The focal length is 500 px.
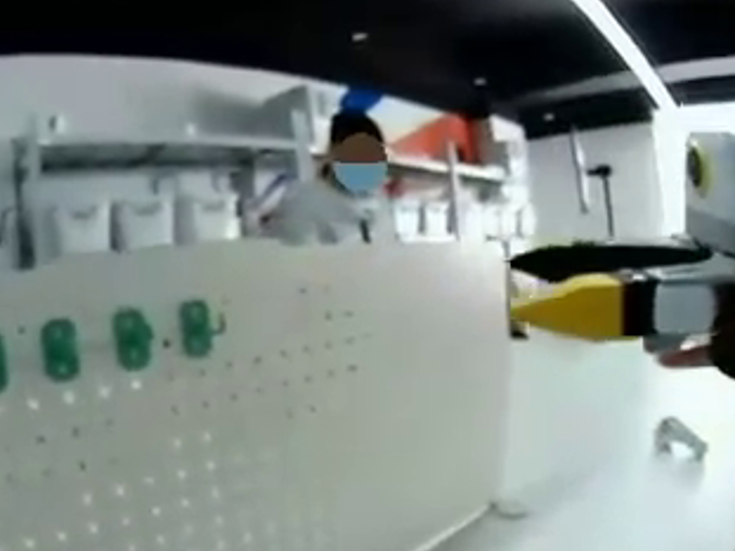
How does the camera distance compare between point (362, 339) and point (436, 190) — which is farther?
point (436, 190)

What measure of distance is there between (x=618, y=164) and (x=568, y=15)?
7.841ft

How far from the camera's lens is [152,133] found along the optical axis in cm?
226.0

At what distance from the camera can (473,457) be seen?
62.5 cm

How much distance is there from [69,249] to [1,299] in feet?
6.315

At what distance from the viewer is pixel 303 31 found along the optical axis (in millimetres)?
3012

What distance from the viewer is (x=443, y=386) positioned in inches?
22.44

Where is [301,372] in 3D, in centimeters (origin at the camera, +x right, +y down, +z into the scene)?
(-5.6, 8.3, 42.5)

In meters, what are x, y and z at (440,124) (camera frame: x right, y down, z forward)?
(0.772, -1.478, 4.784)

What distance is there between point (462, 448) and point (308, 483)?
247mm

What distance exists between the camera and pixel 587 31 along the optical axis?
11.441 ft

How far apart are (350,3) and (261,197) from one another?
55.98 inches

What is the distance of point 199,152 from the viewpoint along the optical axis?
8.740 ft

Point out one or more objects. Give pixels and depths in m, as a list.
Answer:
- upright white pegboard (180, 478): 0.341 m

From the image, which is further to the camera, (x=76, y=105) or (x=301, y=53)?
(x=301, y=53)

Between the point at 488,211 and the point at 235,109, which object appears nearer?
the point at 235,109

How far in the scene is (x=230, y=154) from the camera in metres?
2.832

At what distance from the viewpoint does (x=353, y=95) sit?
4002 millimetres
